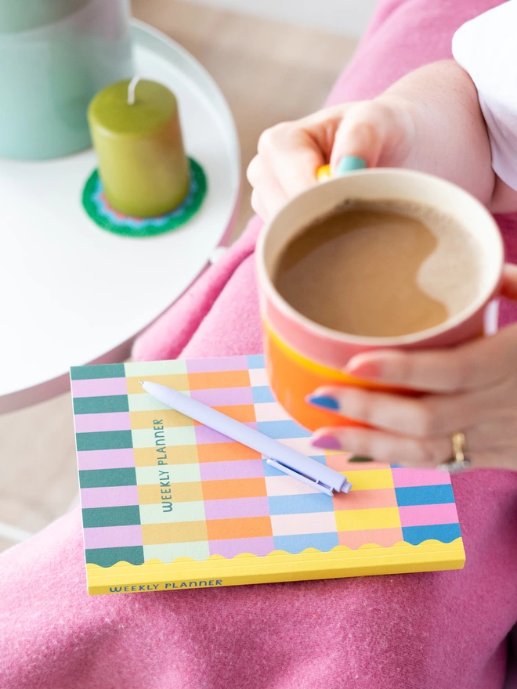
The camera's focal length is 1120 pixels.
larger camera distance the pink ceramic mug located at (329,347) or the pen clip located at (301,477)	pen clip
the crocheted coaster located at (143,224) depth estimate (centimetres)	83.3
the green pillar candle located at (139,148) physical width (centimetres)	6.0
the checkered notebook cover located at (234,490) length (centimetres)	20.6
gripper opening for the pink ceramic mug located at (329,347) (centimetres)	11.2
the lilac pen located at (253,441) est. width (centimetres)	0.9
